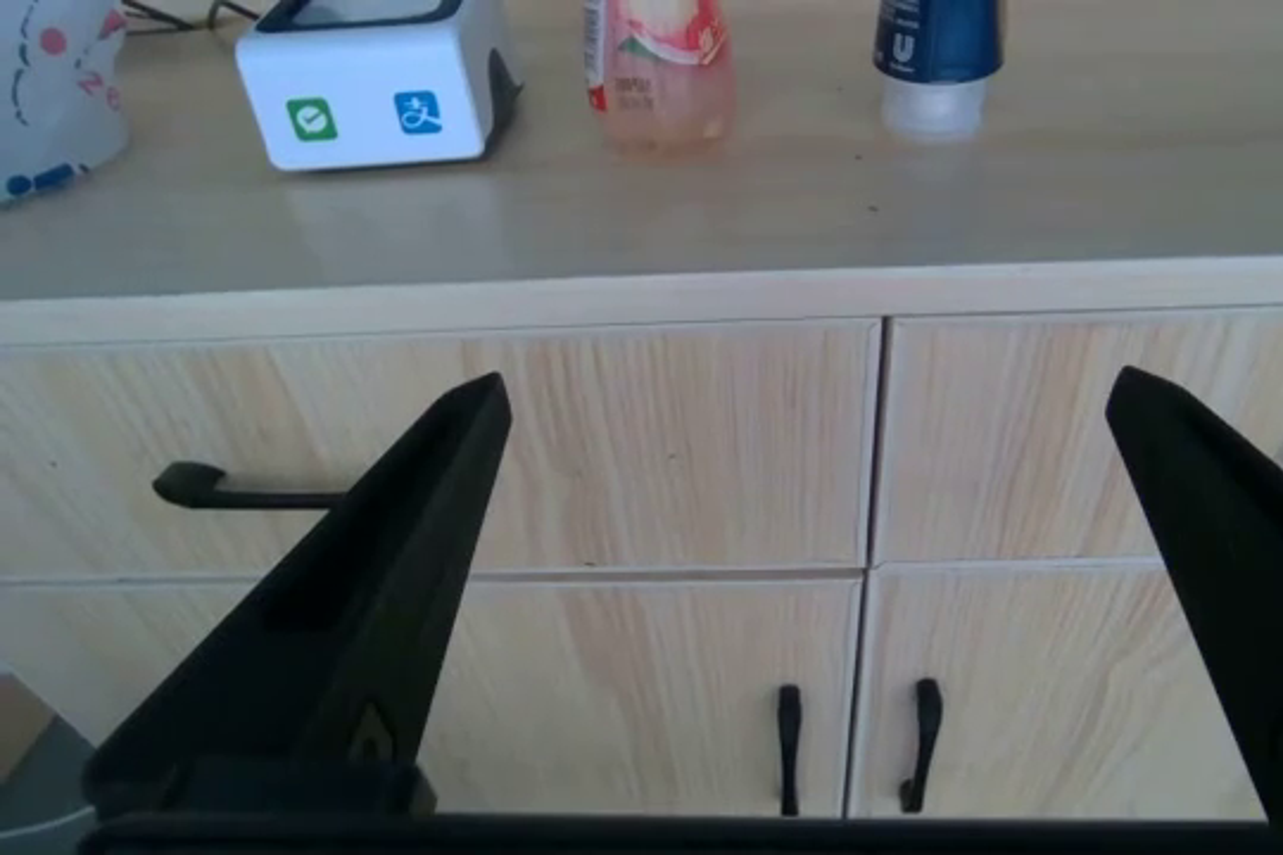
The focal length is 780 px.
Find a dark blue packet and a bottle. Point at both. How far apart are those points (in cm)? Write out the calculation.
Dark blue packet: at (932, 46), depth ≈ 31.3 cm
Bottle: at (656, 39), depth ≈ 31.0 cm
Offset across the image ≈ 11.1 cm
Depth offset = 31.3 − 31.0 = 0.3 cm
Straight-line distance = √(offset across the image² + depth offset²) = √(11.1² + 0.3²) = 11.1 cm
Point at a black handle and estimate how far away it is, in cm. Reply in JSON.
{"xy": [932, 704], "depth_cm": 40.0}
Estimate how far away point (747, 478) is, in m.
0.315
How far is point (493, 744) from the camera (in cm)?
45.1
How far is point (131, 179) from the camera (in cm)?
35.3
